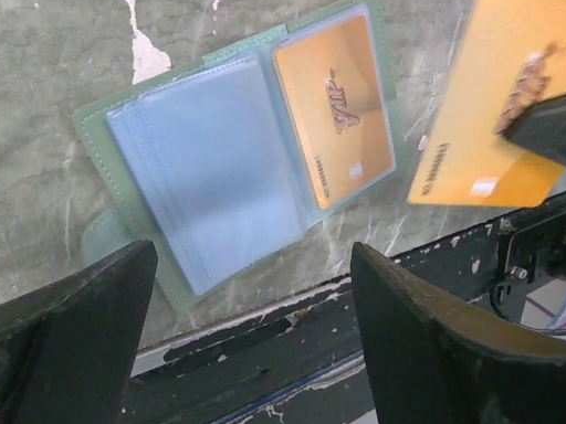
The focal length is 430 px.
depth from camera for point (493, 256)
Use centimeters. ~35.6 cm
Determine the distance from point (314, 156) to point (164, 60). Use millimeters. ~85 mm
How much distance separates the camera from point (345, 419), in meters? ~0.302 m
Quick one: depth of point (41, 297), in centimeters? ~9.0 cm
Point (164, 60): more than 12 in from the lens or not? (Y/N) N
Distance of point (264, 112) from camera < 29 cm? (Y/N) Y
